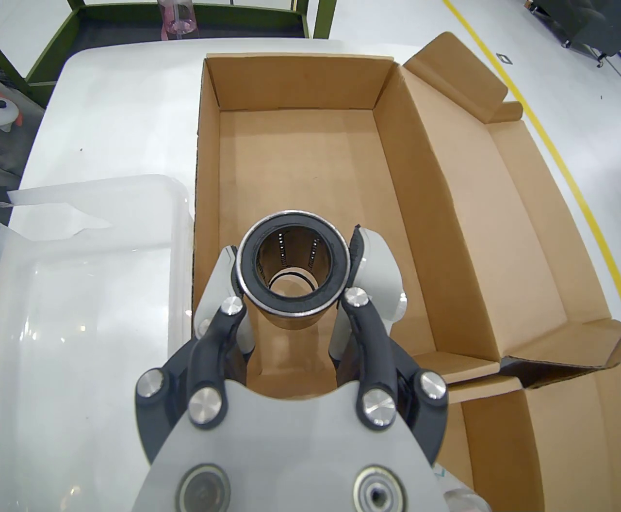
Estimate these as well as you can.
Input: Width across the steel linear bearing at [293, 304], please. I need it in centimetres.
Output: 5.2 cm
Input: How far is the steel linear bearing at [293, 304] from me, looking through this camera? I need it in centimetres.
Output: 9.9 cm
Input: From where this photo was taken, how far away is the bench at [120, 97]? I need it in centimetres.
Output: 29.3 cm
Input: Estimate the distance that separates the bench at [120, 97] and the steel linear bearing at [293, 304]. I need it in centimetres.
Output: 38.0 cm
